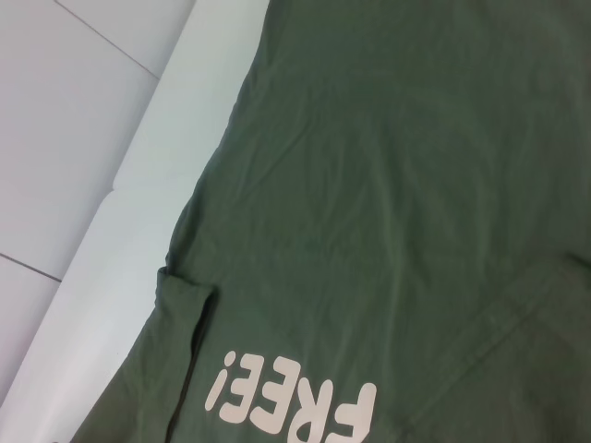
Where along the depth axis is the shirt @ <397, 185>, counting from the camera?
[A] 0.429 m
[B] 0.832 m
A
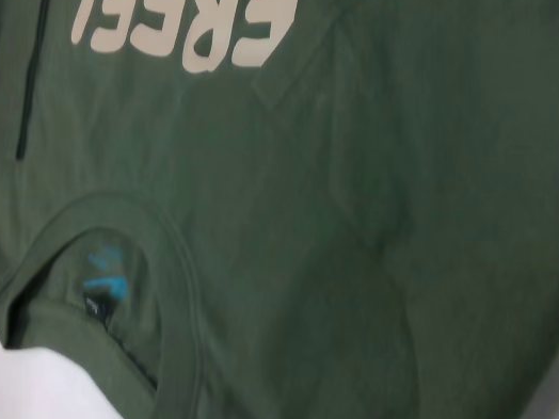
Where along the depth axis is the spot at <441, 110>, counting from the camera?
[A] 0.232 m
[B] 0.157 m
A
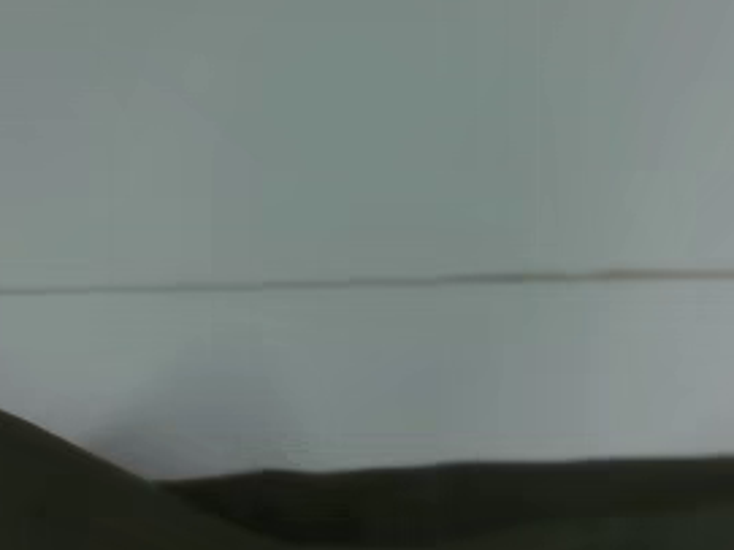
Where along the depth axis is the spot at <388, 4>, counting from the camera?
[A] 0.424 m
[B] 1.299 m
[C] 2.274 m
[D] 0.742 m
A
